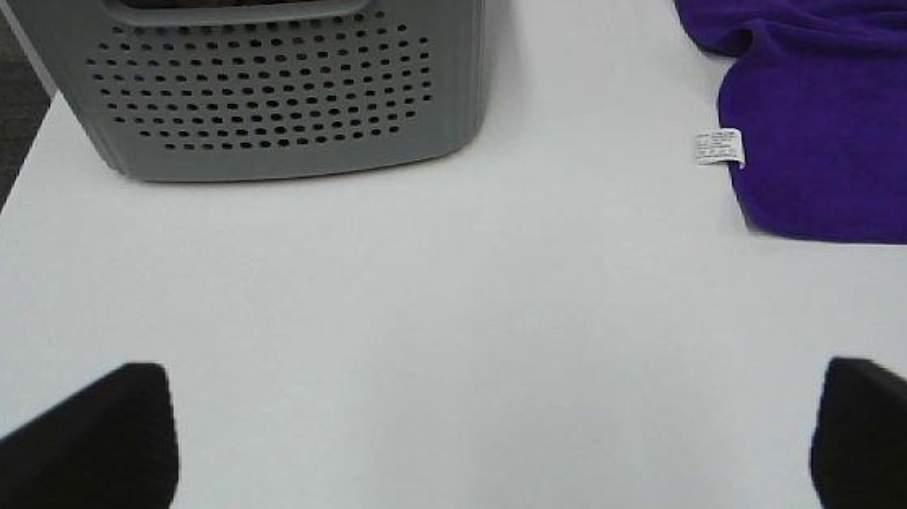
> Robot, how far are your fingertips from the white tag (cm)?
41.1 cm
